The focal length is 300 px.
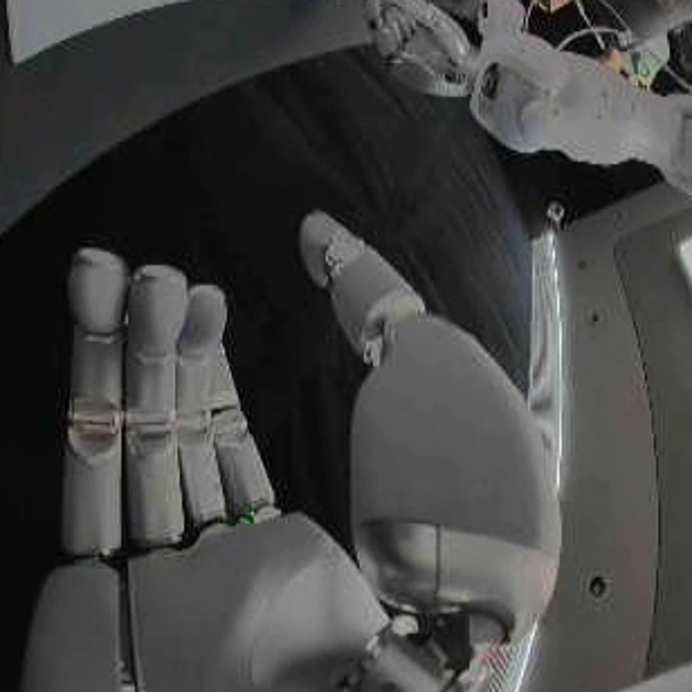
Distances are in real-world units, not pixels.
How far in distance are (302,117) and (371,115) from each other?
48.3 centimetres

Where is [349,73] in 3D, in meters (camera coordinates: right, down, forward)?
(0.062, -1.019, 1.219)

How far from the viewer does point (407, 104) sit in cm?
158.0

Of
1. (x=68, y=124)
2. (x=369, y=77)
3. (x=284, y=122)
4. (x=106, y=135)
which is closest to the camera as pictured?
(x=68, y=124)

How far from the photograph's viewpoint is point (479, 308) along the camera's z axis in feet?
5.50

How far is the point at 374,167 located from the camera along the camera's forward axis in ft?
3.83

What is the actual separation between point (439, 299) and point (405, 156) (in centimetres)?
58.5

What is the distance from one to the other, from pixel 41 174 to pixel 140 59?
0.11 meters

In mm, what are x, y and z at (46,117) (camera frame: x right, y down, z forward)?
(-200, -132, 117)

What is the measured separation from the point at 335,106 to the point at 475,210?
126.0 centimetres

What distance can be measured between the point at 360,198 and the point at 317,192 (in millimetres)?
210

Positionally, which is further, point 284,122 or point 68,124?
point 284,122

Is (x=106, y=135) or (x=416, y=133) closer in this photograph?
(x=106, y=135)

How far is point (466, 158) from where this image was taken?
207.4 cm

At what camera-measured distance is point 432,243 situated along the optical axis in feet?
4.59

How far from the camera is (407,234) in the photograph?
125.3cm

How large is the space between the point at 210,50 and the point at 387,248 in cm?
93.9

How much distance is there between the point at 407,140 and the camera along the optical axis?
1.45 m

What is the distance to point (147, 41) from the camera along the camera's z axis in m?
0.15

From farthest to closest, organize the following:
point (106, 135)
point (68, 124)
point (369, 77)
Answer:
point (369, 77) > point (106, 135) > point (68, 124)

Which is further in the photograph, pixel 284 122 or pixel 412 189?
pixel 412 189

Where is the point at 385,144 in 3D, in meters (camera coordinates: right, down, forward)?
(0.202, -0.724, 1.277)

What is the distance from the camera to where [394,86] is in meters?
1.52
